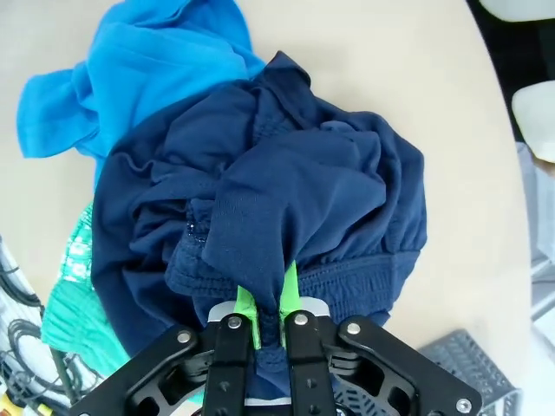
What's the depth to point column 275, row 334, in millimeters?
126 mm, roughly.
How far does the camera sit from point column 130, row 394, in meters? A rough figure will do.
Point column 130, row 394 sits about 0.08 m away.
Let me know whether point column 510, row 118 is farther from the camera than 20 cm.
yes
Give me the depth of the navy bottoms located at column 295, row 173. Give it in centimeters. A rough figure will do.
Roughly 14 cm.
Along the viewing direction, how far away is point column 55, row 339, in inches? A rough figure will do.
Maybe 8 in.
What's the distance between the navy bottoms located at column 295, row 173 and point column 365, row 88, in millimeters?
approx 153 mm
